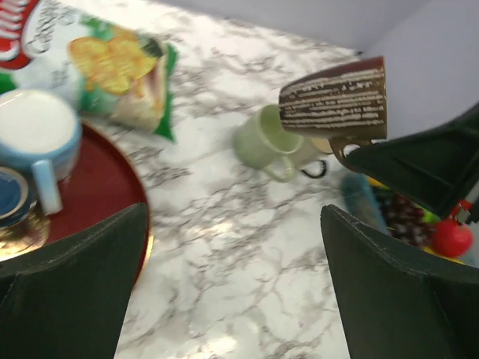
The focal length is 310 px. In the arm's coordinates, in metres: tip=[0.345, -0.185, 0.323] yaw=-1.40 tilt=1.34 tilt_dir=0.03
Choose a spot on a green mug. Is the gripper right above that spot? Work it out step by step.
Green mug: at (262, 142)
Spot straight below the gripper: (119, 275)
Offset right in the image ≈ 0.161 m
Offset up in the image ≈ 0.192 m
Image right, in the arm's axes = (cos(yaw), sin(yaw)) = (cos(-1.40), sin(-1.40)) = (0.170, -0.985)
Image up, in the arm's axes = (-sin(yaw), cos(yaw)) = (0.985, 0.170)
Move = offset right × image right + offset up × image up = 0.161 × (0.170, -0.985) + 0.192 × (0.985, 0.170) = (0.216, -0.126) m
New position = tip + move = (0.345, -0.185) + (0.216, -0.126) = (0.561, -0.311) m
Length of the move = √(0.216² + (-0.126)²) = 0.250 m
Lined up (within 0.02 m)? 0.250 ≥ 0.02, so no
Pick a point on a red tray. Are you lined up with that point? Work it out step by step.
Red tray: at (103, 185)
Spot straight below the gripper: (119, 275)
Offset right in the image ≈ -0.040 m
Offset up in the image ≈ 0.110 m
Image right, in the arm's axes = (cos(yaw), sin(yaw)) = (cos(-1.40), sin(-1.40)) = (0.170, -0.985)
Image up, in the arm's axes = (-sin(yaw), cos(yaw)) = (0.985, 0.170)
Move = offset right × image right + offset up × image up = -0.040 × (0.170, -0.985) + 0.110 × (0.985, 0.170) = (0.102, 0.058) m
New position = tip + move = (0.345, -0.185) + (0.102, 0.058) = (0.447, -0.127) m
Length of the move = √(0.102² + 0.058²) = 0.117 m
Lined up (within 0.02 m)? 0.117 ≥ 0.02, so no
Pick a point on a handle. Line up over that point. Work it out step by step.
Handle: at (45, 179)
Spot straight below the gripper: (119, 275)
Offset right in the image ≈ -0.100 m
Offset up in the image ≈ 0.080 m
Image right, in the arm's axes = (cos(yaw), sin(yaw)) = (cos(-1.40), sin(-1.40)) = (0.170, -0.985)
Image up, in the arm's axes = (-sin(yaw), cos(yaw)) = (0.985, 0.170)
Move = offset right × image right + offset up × image up = -0.100 × (0.170, -0.985) + 0.080 × (0.985, 0.170) = (0.062, 0.112) m
New position = tip + move = (0.345, -0.185) + (0.062, 0.112) = (0.407, -0.073) m
Length of the move = √(0.062² + 0.112²) = 0.128 m
Lined up to begin with (within 0.02 m)? 0.128 ≥ 0.02, so no
